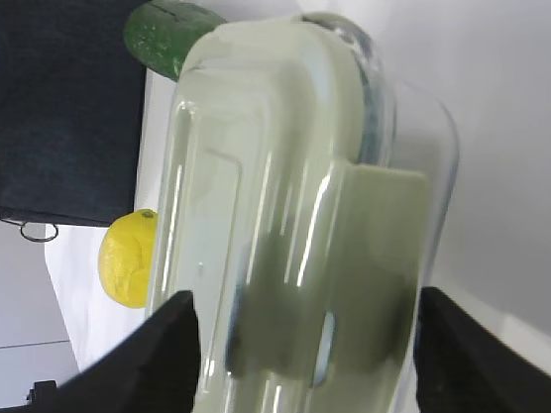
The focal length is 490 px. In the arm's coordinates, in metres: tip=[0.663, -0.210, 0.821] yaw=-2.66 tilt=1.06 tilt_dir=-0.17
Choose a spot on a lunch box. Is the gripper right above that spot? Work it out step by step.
Lunch box: at (286, 198)
Going straight down, the gripper lands at: (304, 322)
Error right in the image ≈ 0.010 m (measured parallel to the ground, though from here the point appears left of the landing spot)
Error up in the image ≈ 0.028 m
Image right, in the arm's axes = (cos(yaw), sin(yaw)) = (cos(-2.66), sin(-2.66)) = (-0.886, -0.463)
Image up, in the arm's axes = (-sin(yaw), cos(yaw)) = (0.463, -0.886)
Move = error right × image right + error up × image up = 0.010 × (-0.886, -0.463) + 0.028 × (0.463, -0.886) = (0.004, -0.029) m
Goal = tip + move = (0.663, -0.210) + (0.004, -0.029) = (0.667, -0.239) m
Length of the move = √(0.004² + (-0.029)²) = 0.029 m
Lined up (within 0.02 m)? 0.029 ≥ 0.02, so no
